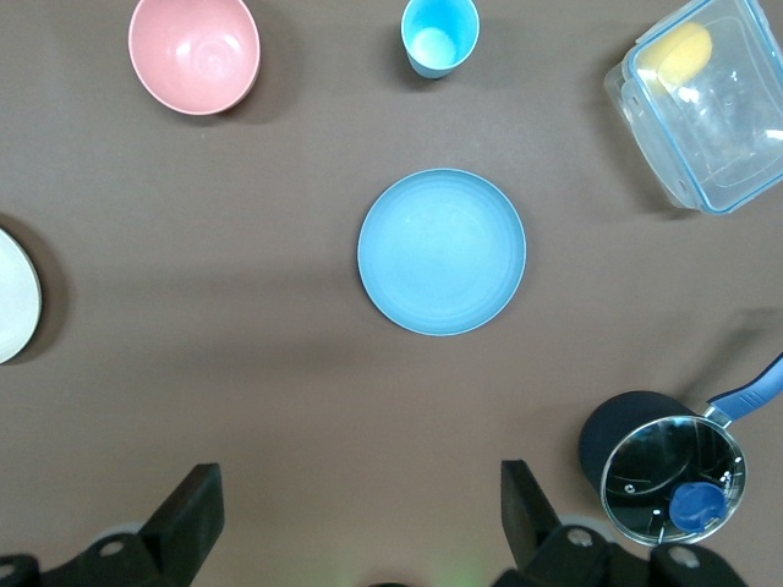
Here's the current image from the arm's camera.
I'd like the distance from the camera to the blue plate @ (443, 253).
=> 576 millimetres
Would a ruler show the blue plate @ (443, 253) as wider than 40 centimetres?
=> no
